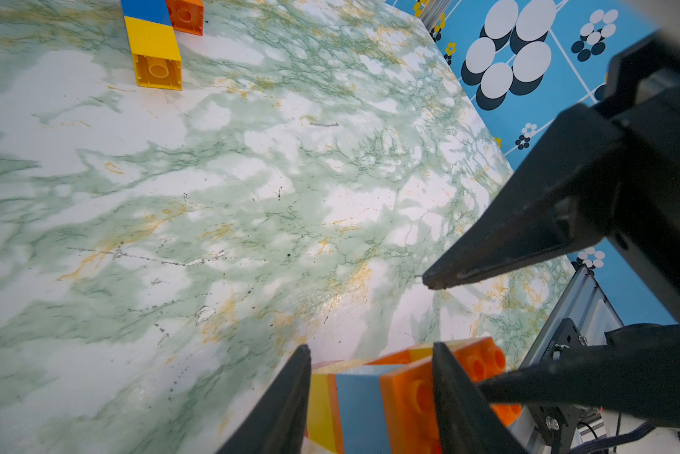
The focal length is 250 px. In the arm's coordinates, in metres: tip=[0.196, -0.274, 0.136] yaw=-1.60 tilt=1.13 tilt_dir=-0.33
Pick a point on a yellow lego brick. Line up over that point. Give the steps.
Yellow lego brick: pixel (153, 44)
Spot straight below the gripper: (274, 371)
Error right in the picture: about -0.149 m
Error up in the picture: about 0.213 m
Picture right, in the arm's axes = (cos(yaw), sin(yaw)) = (cos(-1.60), sin(-1.60)) = (-0.029, -1.000)
Picture up, in the arm's axes = (-sin(yaw), cos(yaw)) = (1.000, -0.029)
Move = error right * picture right + error up * picture up = -0.149 * (-0.029, -1.000) + 0.213 * (1.000, -0.029) = (0.217, 0.143) m
Target = tip + move = (0.196, -0.274) + (0.217, 0.143) = (0.413, -0.131) m
Length of the move = sqrt(0.217^2 + 0.143^2) = 0.260 m
Already lined up (within 0.02 m)? 0.260 >= 0.02, so no
